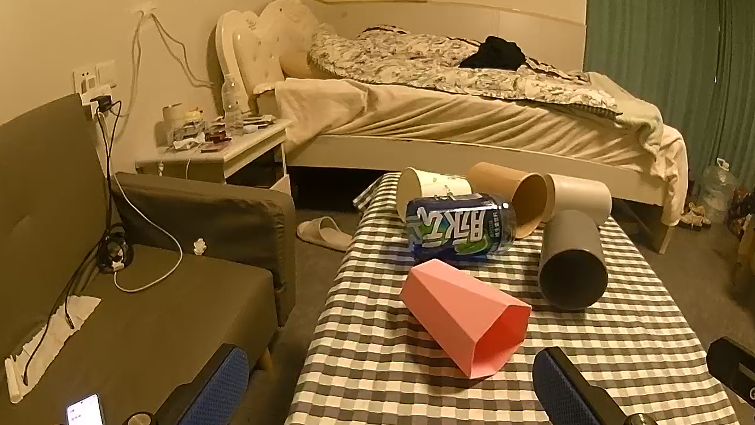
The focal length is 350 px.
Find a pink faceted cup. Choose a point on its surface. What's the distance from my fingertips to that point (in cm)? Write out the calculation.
Where the fingertips would meet: at (388, 340), depth ~ 13.1 cm
Pink faceted cup: at (462, 321), depth ~ 23.1 cm
Forward = object depth - fingertip depth = 23.1 - 13.1 = 10.0 cm
Right of the fingertips ~ 5.0 cm
Down from the fingertips ~ 1.4 cm
Straight-line distance = sqrt(forward**2 + right**2 + down**2) = sqrt(10.0**2 + 5.0**2 + 1.4**2) = 11.3 cm
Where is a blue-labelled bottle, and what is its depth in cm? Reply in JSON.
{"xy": [459, 227], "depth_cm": 34.6}
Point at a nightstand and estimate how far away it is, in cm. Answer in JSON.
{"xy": [249, 142], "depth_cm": 98.1}
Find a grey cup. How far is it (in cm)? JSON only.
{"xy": [572, 261], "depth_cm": 30.5}
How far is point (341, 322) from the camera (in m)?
0.298
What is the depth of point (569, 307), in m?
0.310
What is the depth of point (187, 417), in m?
0.068
